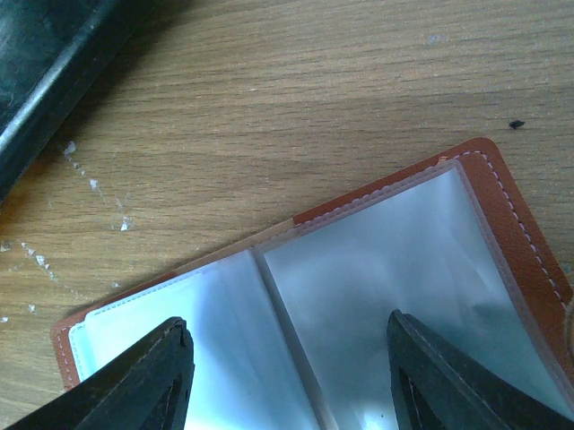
How far back from the lens is the spot at 281,321? Answer: From where the picture was taken, the spot at 281,321 is about 0.108 m away.
Find the real distance, not the image one, between the spot at 433,397 and the spot at 382,355. Answer: The distance separating the spot at 433,397 and the spot at 382,355 is roughly 0.028 m.
I want to know how far the spot at 508,410 is from the camera. Answer: In this image, the depth of the spot at 508,410 is roughly 0.052 m.
